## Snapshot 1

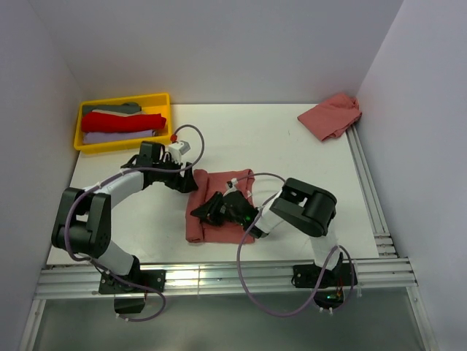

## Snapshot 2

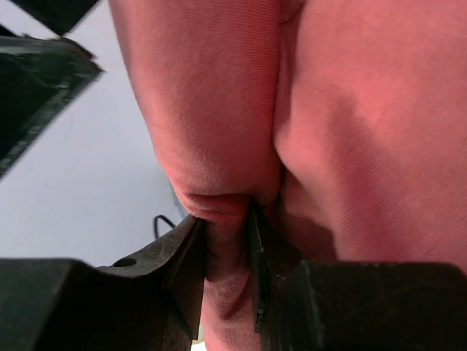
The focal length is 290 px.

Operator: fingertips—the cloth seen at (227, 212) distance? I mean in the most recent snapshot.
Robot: 1.4 inches
